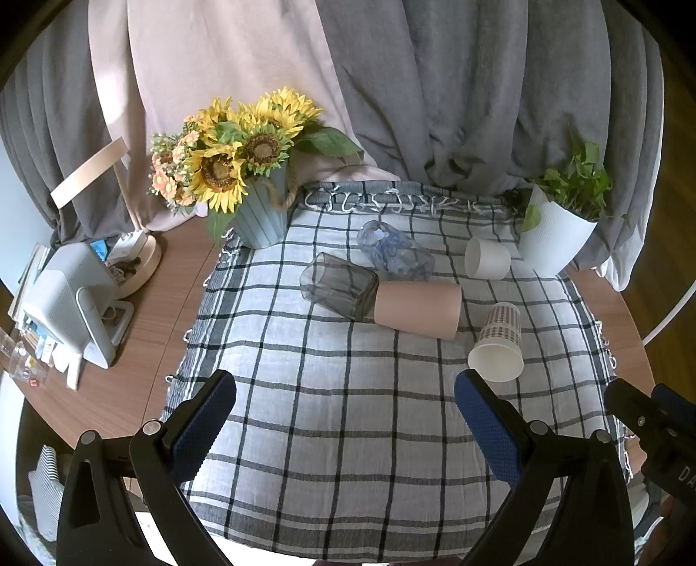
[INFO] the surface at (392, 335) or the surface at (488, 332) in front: the surface at (488, 332)
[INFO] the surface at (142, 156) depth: 0.443 m
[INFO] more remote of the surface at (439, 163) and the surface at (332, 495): the surface at (439, 163)
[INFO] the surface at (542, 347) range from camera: 0.325 m
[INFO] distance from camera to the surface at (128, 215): 0.518 m
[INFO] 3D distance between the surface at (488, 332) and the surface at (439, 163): 0.355 m
